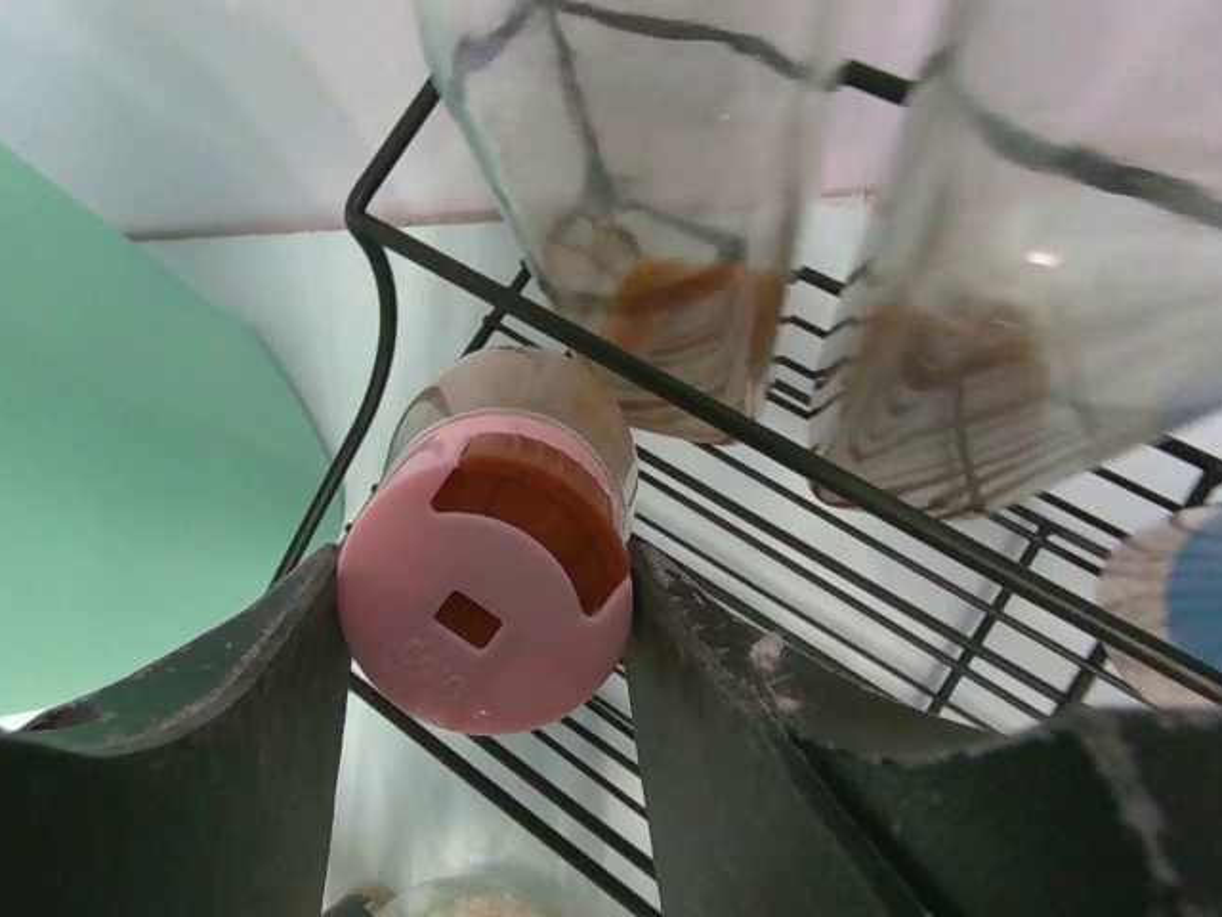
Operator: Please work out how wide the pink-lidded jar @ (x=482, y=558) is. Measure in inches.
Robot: 1.6in.
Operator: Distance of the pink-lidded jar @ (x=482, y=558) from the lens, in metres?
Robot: 0.121m.
